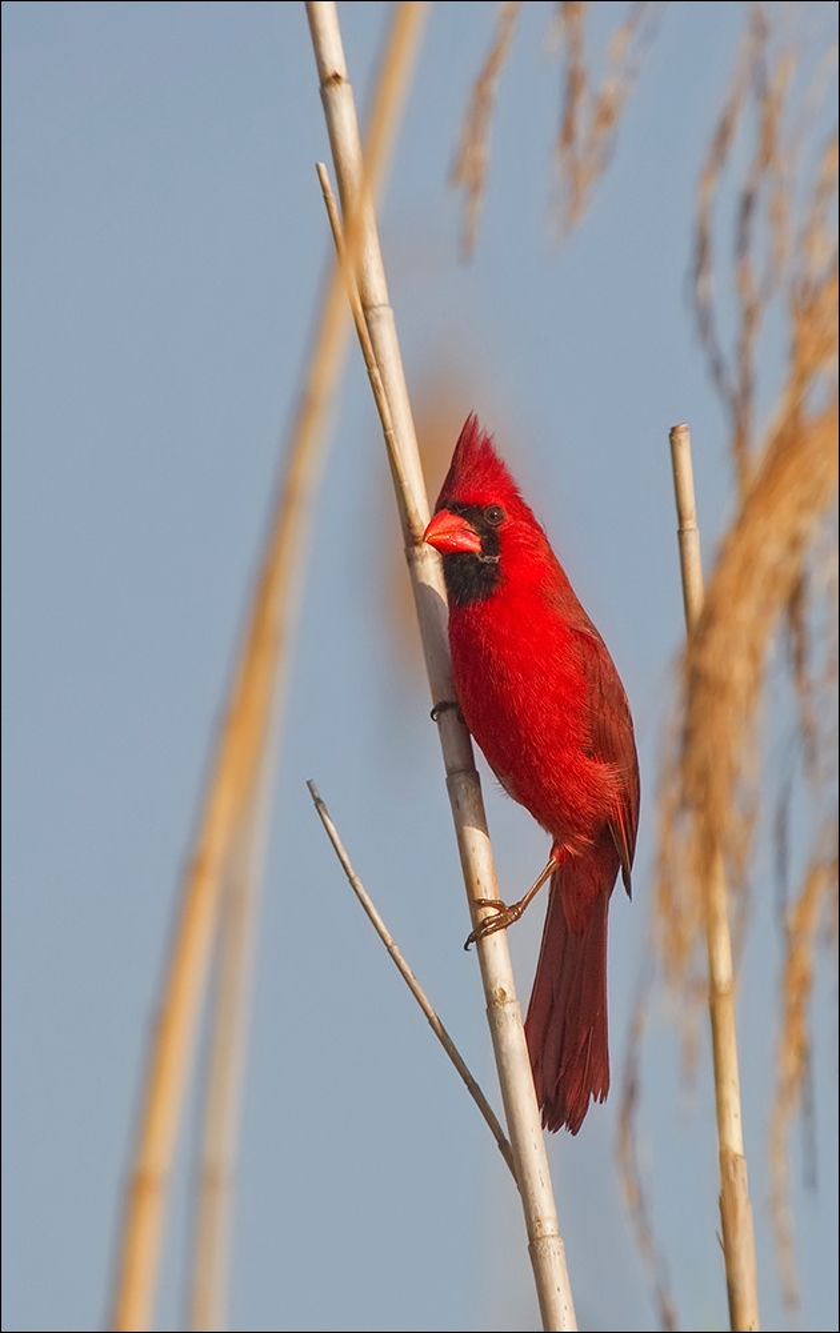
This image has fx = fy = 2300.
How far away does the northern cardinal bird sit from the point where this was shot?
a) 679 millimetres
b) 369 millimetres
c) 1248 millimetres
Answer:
a)
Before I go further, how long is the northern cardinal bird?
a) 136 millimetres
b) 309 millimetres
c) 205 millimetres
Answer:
c)
